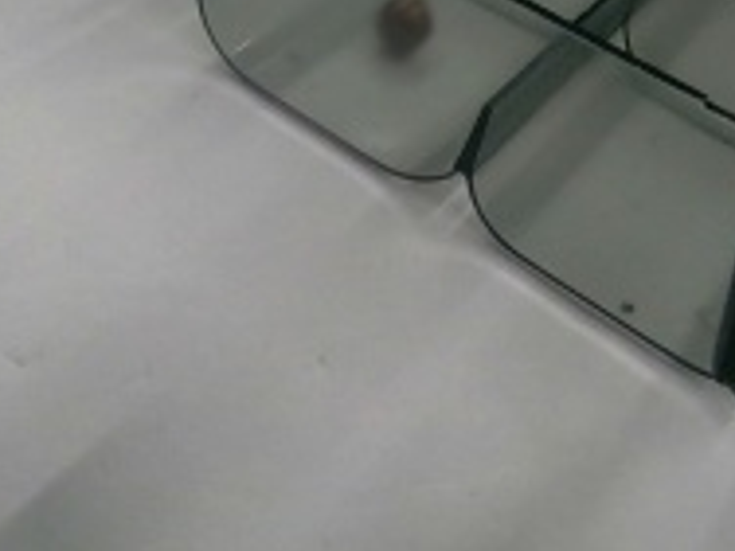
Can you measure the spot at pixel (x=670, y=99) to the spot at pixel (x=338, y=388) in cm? 5.9cm
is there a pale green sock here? No
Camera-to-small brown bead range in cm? 12.9cm
